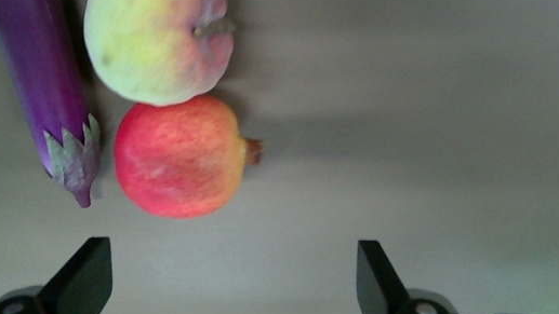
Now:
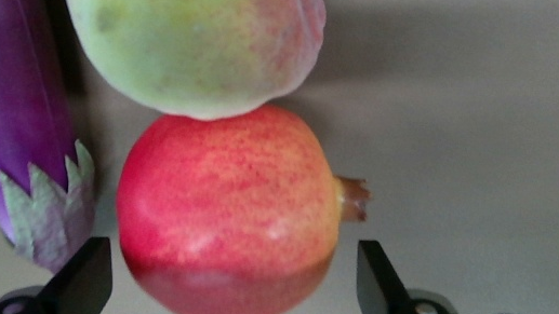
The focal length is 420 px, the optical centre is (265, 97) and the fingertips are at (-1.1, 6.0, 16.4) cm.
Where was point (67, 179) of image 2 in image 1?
[84, 137]
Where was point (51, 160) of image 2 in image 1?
[74, 125]
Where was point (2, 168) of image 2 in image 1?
[46, 130]
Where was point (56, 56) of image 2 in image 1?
[77, 65]
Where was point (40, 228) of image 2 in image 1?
[68, 165]
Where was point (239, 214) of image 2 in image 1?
[177, 156]
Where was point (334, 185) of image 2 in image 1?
[238, 142]
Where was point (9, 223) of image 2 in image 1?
[49, 163]
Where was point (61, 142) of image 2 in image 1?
[80, 115]
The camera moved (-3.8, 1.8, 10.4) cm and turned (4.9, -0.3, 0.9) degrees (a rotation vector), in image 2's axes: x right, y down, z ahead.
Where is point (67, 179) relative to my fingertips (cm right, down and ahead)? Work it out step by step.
In image 1: (84, 137)
Lens distortion: small
With the camera's turn undone = (84, 137) rotated by (-4.9, 0.3, -0.9) degrees = (85, 176)
Disparity in x = 85 - 67 = 18 px
Pixels from centre = 85 - 265 = -180 px
Depth = (focal length × move right - pixels from centre × move ahead) / disparity = (420 × (-3.8) - (-180) × 10.4) / 18 = (-1596 - (-1872)) / 18 = 276 / 18 = 15.3 cm
Right of the camera = (x - centre x) × depth / focal length = (67 - 265) × 15.3 / 420 = -7.2 cm
Down from the camera = (y - centre y) × depth / focal length = (179 - 97) × 15.3 / 420 = 3.0 cm
Offset = (right, down, depth) - fingertips = (-7.2, 3.0, 15.3) - (-1.1, 6.0, 16.4) = (-6.1, -3.0, -1.1) cm
Between the fingers? no
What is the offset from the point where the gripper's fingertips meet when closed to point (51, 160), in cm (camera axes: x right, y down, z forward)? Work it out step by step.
In image 1: (74, 125)
Lens distortion: small
With the camera's turn undone = (74, 125) rotated by (-4.9, 0.3, -0.9) degrees = (76, 164)
Disparity in x = 76 - 51 = 25 px
Pixels from centre = 76 - 265 = -189 px
Depth = (focal length × move right - pixels from centre × move ahead) / disparity = (420 × (-3.8) - (-189) × 10.4) / 25 = (-1596 - (-1965.6)) / 25 = 369.6 / 25 = 14.8 cm
Right of the camera = (x - centre x) × depth / focal length = (51 - 265) × 14.8 / 420 = -7.5 cm
Down from the camera = (y - centre y) × depth / focal length = (160 - 97) × 14.8 / 420 = 2.2 cm
Offset = (right, down, depth) - fingertips = (-7.5, 2.2, 14.8) - (-1.1, 6.0, 16.4) = (-6.4, -3.8, -1.6) cm
Between the fingers? no
